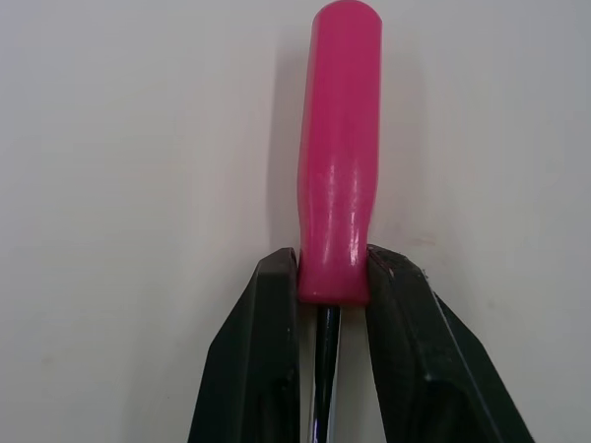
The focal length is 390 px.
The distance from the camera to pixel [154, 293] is 4 inches.
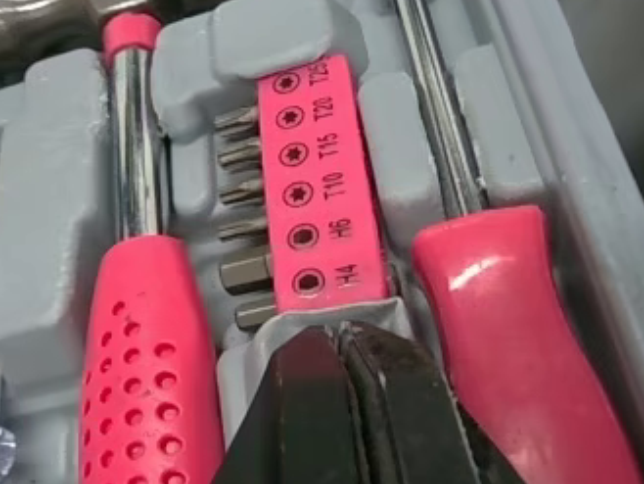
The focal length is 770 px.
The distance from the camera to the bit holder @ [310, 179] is 5 inches.
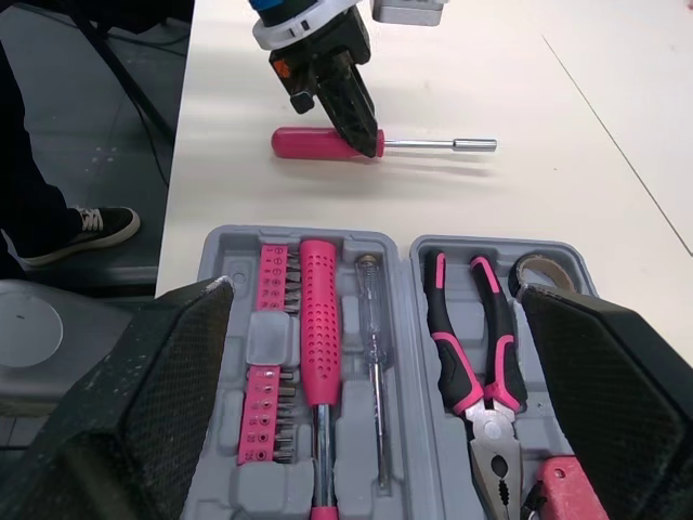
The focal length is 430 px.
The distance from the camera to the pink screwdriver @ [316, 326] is 9 inches.
